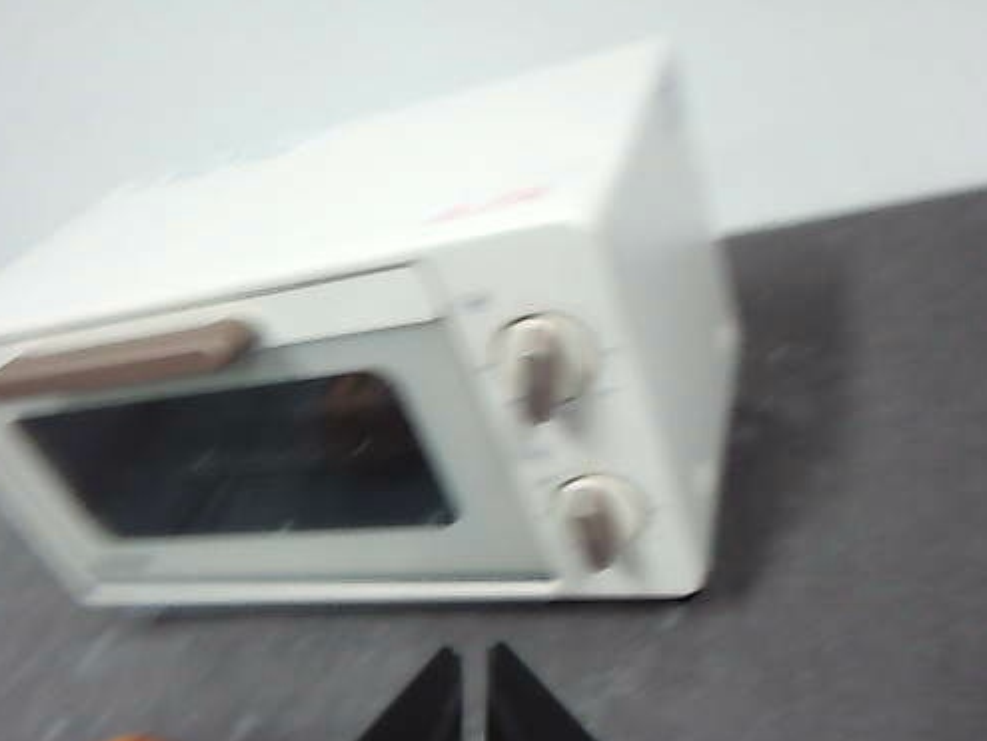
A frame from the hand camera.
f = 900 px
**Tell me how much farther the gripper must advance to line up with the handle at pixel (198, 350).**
8.9 inches

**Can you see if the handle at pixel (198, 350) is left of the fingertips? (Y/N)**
Y

